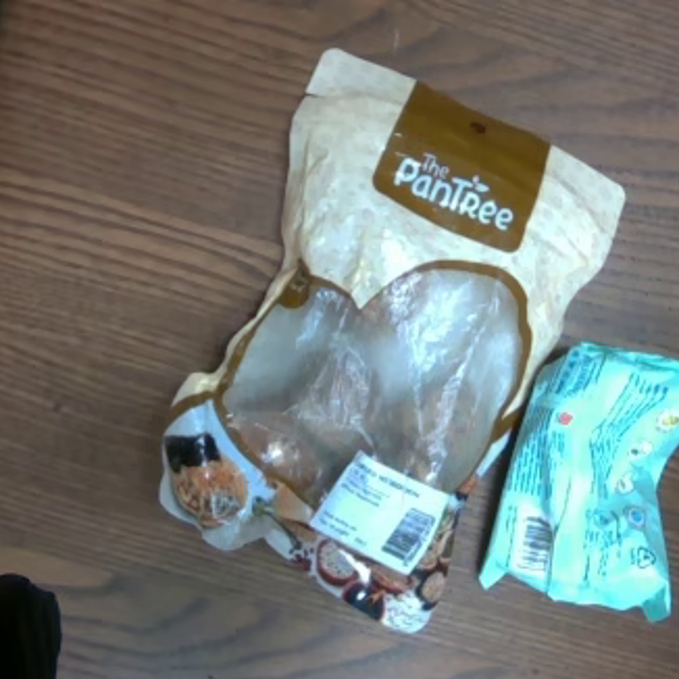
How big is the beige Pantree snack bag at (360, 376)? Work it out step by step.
True size ≈ 21.1 cm
Opposite edges: (279, 552), (482, 116)
Size in the image = √((482 - 279)² + (552 - 116)²) = 481 px
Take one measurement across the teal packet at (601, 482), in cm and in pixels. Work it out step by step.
True size ≈ 11.2 cm
Opposite edges: (572, 603), (633, 352)
Size in the image = √((633 - 572)² + (603 - 352)²) = 258 px
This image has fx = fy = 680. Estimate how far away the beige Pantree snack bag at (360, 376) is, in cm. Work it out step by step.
Depth = focal length × true size / size in the image = 680 × 21.1 / 481 = 29.8 cm
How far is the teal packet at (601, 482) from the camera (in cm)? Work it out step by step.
Depth = focal length × true size / size in the image = 680 × 11.2 / 258 = 29.5 cm
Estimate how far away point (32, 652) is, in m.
0.094
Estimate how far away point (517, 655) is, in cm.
31.5
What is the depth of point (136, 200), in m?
0.303
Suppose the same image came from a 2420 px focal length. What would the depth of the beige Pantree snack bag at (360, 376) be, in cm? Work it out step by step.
Depth = focal length × true size / size in the image = 2420 × 21.1 / 481 = 106.2 cm
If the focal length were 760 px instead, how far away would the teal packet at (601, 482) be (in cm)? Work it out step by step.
Depth = focal length × true size / size in the image = 760 × 11.2 / 258 = 33.0 cm
